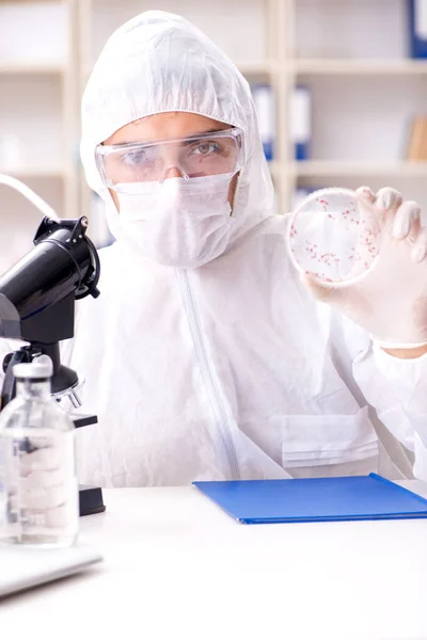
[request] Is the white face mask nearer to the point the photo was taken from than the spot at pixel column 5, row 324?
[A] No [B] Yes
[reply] A
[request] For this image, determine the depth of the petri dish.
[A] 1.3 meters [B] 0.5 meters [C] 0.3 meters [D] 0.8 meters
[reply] A
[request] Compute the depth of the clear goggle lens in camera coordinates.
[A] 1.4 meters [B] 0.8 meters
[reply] A
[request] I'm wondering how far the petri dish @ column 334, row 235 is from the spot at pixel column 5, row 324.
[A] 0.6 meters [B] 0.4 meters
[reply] B
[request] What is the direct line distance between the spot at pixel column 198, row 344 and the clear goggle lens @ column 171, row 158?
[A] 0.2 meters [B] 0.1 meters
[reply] A
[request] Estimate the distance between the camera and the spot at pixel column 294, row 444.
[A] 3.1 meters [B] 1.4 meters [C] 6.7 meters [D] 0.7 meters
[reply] B
